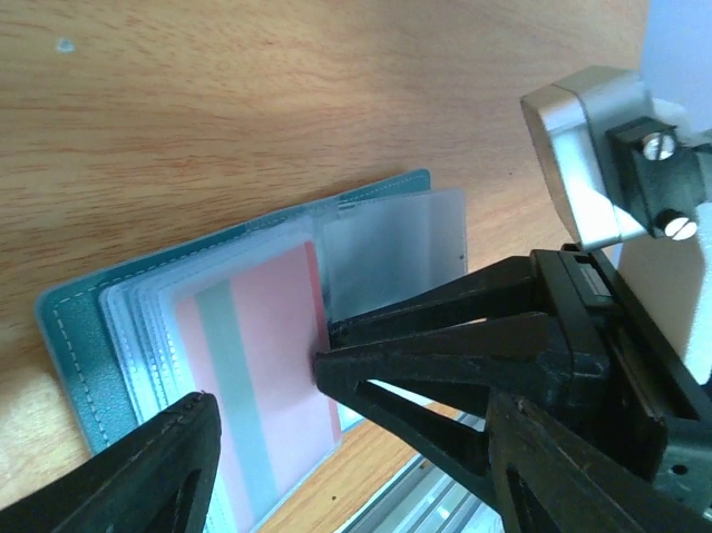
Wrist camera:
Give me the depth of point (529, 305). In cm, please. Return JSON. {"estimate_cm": 15.3}
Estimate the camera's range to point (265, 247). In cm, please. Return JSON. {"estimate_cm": 13.1}
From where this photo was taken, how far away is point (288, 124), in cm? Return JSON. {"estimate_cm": 14.4}
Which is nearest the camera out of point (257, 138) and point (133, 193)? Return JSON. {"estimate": "point (133, 193)"}
